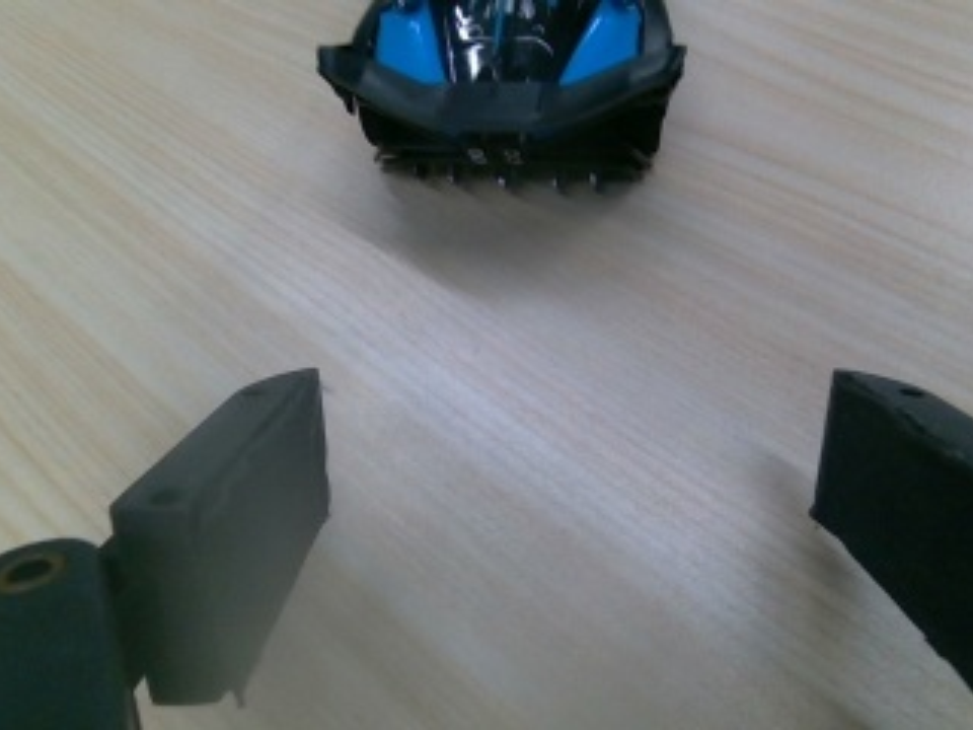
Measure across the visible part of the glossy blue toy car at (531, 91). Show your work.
Real span ~ 6.1 cm
Edge pixels: (339, 91), (670, 91)
Span in the image = 670 - 339 = 331 px
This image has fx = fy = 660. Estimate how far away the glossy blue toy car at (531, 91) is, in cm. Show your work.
Depth = focal length * real span / span in the image = 660 * 6.1 / 331 = 12.2 cm
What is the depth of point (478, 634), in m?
0.106
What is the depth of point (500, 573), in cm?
11.1
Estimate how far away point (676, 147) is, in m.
0.151
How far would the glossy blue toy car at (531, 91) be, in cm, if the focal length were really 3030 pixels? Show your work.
Depth = focal length * real span / span in the image = 3030 * 6.1 / 331 = 55.8 cm
